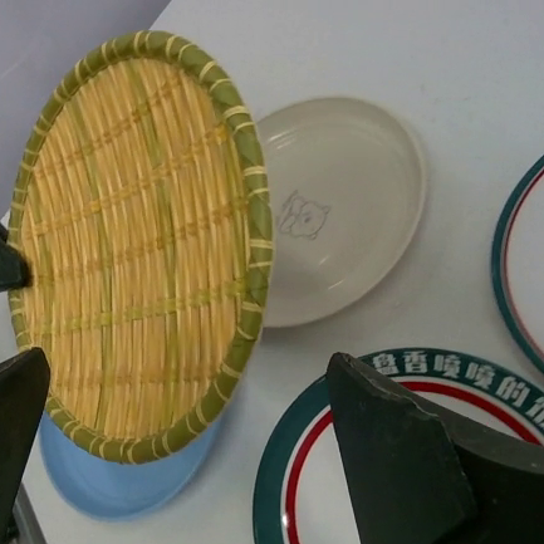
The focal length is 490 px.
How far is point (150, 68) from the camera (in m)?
0.183
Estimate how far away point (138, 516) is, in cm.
36.9
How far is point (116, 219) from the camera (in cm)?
21.0
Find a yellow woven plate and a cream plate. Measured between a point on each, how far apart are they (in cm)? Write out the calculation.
Yellow woven plate: pixel (138, 239), depth ≈ 19.8 cm
Cream plate: pixel (346, 207), depth ≈ 37.8 cm
Gap in the image plane ≈ 14.3 cm
Depth gap = 37.8 - 19.8 = 18.0 cm
Distance = √(gap in the image plane² + depth gap²) = √(14.3² + 18.0²) = 23.0 cm
